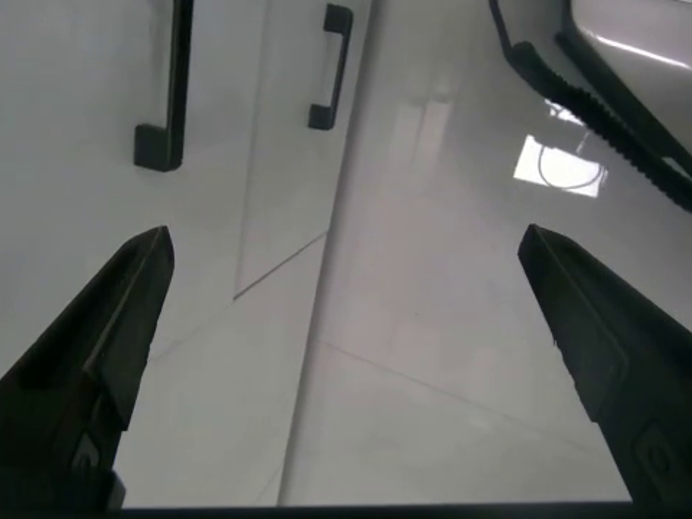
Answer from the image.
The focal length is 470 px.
Comparing pixel [33, 98] with pixel [401, 121], the object at greater depth is pixel [401, 121].
The camera is separated from pixel [271, 242] by 432mm.
Relative to the camera, pixel [376, 244] sits at a depth of 683mm.
The actual distance between pixel [271, 242] and pixel [33, 98] is close to 259mm.
